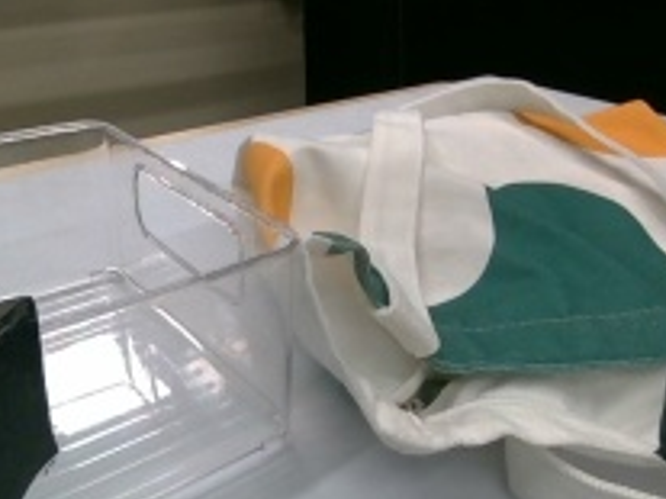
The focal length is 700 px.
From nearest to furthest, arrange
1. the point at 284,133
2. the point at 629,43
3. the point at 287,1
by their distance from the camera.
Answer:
the point at 284,133 → the point at 629,43 → the point at 287,1

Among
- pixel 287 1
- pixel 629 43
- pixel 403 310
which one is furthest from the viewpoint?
pixel 287 1

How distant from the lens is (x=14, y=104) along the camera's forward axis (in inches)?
58.86

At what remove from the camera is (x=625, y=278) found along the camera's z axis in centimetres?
28.3

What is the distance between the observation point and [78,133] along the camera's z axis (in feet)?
0.998

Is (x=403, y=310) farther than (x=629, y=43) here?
No

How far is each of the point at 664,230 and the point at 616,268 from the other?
5.0 centimetres

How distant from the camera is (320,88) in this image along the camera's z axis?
68.09 inches

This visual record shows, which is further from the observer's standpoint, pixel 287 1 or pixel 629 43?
pixel 287 1

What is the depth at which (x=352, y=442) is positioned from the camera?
0.248m

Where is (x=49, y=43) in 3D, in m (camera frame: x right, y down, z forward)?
(-0.619, -0.449, 1.502)

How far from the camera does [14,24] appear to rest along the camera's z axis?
1435 mm

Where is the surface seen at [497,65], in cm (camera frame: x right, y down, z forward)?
(29.3, -32.9, 129.5)

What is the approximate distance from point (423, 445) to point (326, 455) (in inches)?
1.97

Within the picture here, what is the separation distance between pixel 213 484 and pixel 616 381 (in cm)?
14.3

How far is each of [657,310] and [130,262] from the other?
23.9 cm

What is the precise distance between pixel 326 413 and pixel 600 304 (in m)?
0.112

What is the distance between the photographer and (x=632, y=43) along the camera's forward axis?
1.079 meters

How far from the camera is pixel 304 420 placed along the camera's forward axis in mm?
258

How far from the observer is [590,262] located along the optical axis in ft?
0.946

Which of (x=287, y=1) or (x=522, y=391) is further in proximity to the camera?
(x=287, y=1)

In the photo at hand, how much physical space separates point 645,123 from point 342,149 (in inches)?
7.82

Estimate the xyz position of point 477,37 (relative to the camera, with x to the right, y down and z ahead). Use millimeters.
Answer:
(263, -389, 1320)
